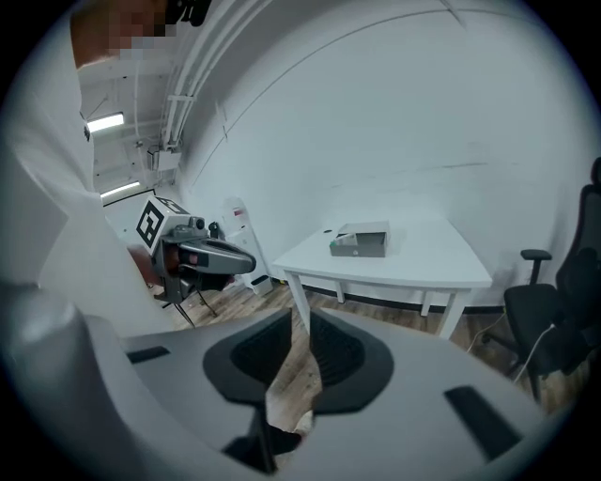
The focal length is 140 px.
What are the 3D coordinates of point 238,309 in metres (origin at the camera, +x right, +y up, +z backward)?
(-0.728, -0.820, -1.491)

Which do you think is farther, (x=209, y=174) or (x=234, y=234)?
(x=209, y=174)

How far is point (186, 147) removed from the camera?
2.33m

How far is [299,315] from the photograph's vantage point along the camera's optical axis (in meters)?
1.23

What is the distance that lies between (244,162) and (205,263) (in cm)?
159.8

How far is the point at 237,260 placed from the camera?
176 mm

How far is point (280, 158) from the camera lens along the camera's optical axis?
1.12m

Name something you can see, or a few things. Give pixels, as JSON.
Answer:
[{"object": "container", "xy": [362, 241]}]

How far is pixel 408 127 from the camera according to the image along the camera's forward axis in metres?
0.54

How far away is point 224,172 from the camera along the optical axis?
1700 millimetres

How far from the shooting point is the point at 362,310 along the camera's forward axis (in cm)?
109.4

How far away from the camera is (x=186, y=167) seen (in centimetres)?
264.1

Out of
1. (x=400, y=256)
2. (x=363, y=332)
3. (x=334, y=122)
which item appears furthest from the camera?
(x=334, y=122)

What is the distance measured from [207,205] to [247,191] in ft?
5.18

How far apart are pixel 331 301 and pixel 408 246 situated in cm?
100.3

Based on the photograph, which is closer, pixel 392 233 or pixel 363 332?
pixel 363 332

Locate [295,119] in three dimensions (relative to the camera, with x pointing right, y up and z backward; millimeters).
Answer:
(-44, 916, -894)

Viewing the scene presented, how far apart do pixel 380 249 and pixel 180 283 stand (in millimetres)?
572
